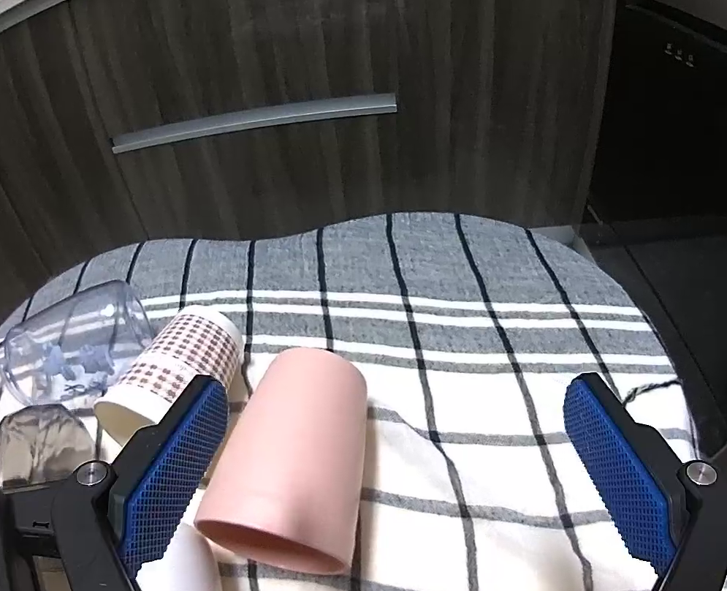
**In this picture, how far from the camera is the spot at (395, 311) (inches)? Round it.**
13

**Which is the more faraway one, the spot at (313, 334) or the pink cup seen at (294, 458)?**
spot at (313, 334)

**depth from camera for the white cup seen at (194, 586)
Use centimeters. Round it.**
16

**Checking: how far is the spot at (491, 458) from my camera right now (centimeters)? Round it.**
24

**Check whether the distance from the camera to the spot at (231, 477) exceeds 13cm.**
yes

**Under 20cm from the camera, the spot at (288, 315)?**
no

